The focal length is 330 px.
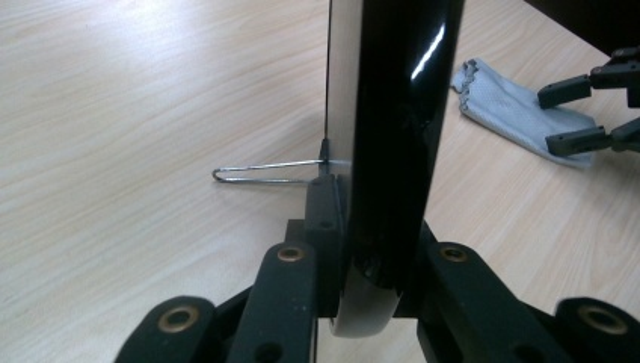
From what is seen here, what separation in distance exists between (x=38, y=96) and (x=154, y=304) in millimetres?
163

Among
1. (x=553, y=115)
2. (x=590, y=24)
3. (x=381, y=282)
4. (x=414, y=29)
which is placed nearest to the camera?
(x=414, y=29)

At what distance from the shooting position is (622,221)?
0.274 m

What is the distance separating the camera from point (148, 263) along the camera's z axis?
7.04 inches

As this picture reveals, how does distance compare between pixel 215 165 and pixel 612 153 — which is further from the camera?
pixel 612 153

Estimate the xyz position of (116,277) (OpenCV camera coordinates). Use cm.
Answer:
(-10.8, 5.1, 17.2)

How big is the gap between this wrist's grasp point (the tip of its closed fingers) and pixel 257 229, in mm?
103

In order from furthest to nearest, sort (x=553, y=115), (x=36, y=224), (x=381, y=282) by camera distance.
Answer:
(x=553, y=115) → (x=36, y=224) → (x=381, y=282)

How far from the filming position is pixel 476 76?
30.5 cm

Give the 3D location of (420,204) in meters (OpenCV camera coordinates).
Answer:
(0.019, 0.004, 0.062)

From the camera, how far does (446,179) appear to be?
256mm

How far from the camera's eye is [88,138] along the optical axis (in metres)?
0.208

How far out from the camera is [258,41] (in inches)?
11.38

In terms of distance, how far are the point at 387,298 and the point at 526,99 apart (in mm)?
319

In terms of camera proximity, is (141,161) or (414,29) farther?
(141,161)

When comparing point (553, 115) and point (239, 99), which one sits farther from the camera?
point (553, 115)

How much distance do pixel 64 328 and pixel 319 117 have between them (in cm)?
20.1

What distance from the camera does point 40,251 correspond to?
0.559 ft

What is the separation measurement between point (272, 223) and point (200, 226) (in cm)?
4.3

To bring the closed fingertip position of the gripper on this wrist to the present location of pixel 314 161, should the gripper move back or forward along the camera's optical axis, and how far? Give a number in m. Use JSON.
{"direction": "forward", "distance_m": 0.122}

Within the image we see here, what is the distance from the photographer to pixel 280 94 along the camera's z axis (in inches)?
10.32

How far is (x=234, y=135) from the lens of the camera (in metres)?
0.234

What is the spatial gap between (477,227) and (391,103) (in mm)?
217

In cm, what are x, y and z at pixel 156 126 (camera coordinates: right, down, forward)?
(-11.2, -3.8, 22.3)

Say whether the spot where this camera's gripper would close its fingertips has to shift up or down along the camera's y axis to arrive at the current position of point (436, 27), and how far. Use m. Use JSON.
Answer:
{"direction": "up", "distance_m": 0.031}

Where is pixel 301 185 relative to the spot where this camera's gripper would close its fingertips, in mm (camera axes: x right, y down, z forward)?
(-23, -5, 111)

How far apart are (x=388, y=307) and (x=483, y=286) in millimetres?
22
